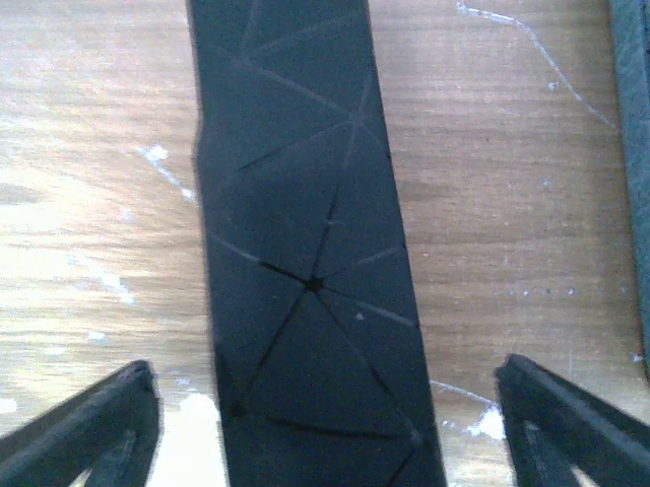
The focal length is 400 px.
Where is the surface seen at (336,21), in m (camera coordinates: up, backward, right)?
(0.056, -0.099, 0.003)

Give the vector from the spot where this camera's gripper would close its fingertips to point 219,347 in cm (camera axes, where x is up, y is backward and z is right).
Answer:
(0.8, 0.0, -2.6)

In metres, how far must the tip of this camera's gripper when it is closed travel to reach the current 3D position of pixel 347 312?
0.02

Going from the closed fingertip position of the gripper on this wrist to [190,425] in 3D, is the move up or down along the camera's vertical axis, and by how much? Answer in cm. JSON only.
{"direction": "down", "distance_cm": 2.5}

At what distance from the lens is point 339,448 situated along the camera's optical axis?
9.2 centimetres

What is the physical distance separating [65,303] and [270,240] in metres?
0.09

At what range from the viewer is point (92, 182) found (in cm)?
13.5

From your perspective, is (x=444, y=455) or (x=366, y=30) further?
(x=444, y=455)

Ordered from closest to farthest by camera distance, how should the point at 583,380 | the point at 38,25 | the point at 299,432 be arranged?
the point at 299,432, the point at 583,380, the point at 38,25

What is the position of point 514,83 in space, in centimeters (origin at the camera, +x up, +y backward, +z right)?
(5.3, -12.8, 6.1)

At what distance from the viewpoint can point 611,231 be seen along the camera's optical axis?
0.12 meters

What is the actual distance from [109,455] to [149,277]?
0.06 metres

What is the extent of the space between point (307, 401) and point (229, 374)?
2.0 centimetres

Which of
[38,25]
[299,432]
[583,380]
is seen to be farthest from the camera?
[38,25]

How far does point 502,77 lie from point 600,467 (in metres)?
0.11

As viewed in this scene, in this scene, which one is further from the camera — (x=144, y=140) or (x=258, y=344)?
(x=144, y=140)

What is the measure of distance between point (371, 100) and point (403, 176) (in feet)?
0.12

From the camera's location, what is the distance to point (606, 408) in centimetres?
6.7

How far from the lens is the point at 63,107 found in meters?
0.14

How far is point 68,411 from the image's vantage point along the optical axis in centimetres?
6.7

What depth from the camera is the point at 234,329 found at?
96 mm

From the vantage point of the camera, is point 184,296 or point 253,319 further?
point 184,296

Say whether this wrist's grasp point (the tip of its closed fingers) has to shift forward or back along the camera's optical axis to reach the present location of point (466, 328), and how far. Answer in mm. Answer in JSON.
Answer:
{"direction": "forward", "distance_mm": 28}

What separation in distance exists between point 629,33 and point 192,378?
0.17 meters

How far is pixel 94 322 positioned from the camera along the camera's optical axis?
0.13m

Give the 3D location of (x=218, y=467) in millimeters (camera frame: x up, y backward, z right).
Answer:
(-71, -125, -34)

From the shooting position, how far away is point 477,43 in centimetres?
13.0
